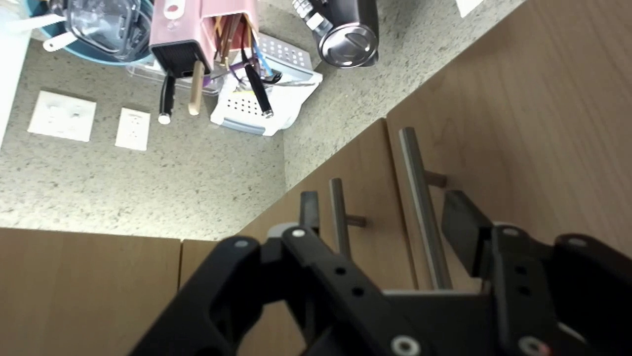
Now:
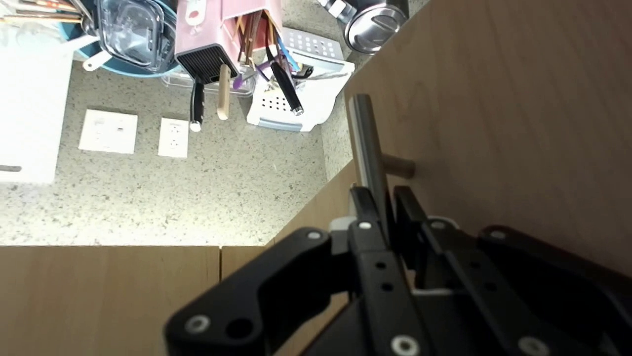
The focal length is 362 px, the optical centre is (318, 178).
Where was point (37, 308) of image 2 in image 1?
out of view
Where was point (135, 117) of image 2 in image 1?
[93, 104]
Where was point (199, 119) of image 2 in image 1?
[169, 112]
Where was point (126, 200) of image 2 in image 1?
[77, 189]
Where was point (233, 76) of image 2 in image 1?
[206, 73]
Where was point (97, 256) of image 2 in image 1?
[51, 241]
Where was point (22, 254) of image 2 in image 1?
out of view
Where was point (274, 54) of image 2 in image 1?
[249, 57]
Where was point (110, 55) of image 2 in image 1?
[76, 38]
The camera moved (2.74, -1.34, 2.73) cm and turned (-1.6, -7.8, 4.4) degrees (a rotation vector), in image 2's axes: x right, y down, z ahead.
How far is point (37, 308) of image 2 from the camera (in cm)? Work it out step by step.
In image 1: out of view, so can't triangulate
Depth ≈ 46.7 cm
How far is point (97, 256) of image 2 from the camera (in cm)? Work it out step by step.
In image 1: (51, 241)
Lens distortion: small
With the camera's turn undone = (51, 241) rotated by (1.6, 7.8, -4.4) degrees = (126, 243)
Shift in x = 126 - 97 = 29 px
Pixels from centre = 126 - 318 = -192 px
Depth = (focal length × move right - pixels from centre × move ahead) / shift = (362 × 2.74 - (-192) × 2.73) / 29 = (991.88 - (-524.16)) / 29 = 1516.04 / 29 = 52.3 cm
